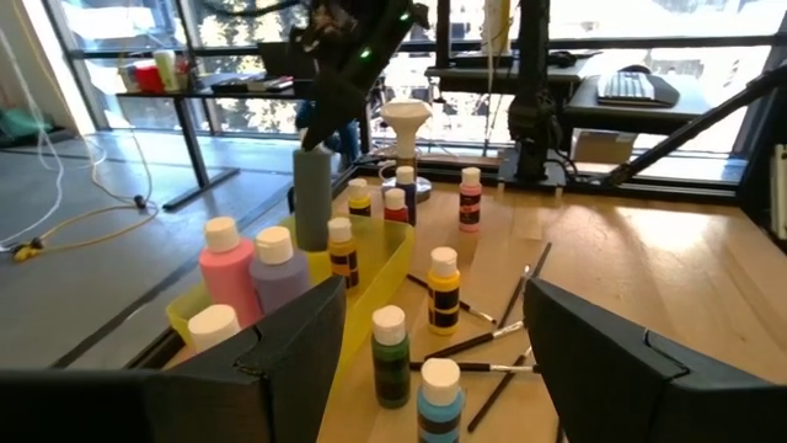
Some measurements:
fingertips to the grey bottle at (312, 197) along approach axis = 40 cm
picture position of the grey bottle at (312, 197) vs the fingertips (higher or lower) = higher
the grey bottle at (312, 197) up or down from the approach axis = down
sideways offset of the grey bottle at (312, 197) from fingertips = left by 12 cm
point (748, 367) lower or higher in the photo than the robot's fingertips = lower
